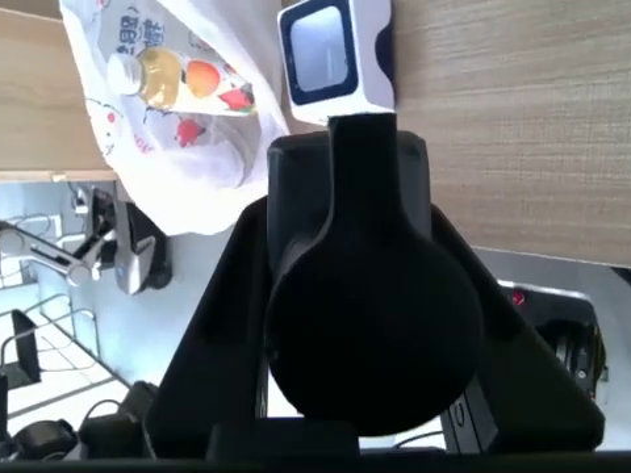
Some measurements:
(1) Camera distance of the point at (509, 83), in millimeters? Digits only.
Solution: 348
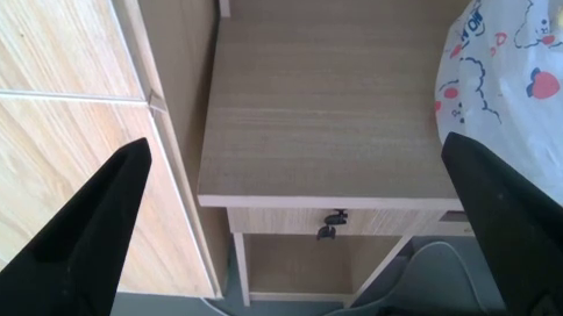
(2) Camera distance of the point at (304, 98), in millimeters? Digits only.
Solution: 537
